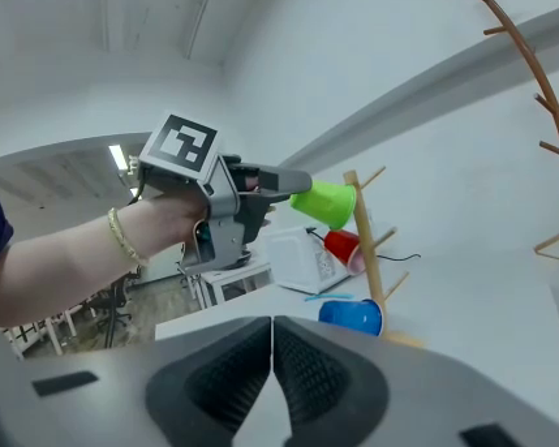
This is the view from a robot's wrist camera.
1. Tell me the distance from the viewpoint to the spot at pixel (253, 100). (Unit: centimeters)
159.8 centimeters
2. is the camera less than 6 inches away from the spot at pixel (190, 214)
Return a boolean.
false
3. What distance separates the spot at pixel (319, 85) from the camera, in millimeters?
994 millimeters
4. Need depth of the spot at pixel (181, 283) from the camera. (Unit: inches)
181.5 inches
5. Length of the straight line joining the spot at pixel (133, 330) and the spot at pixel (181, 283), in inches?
94.4 inches
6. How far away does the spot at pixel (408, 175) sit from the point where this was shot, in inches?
33.8 inches
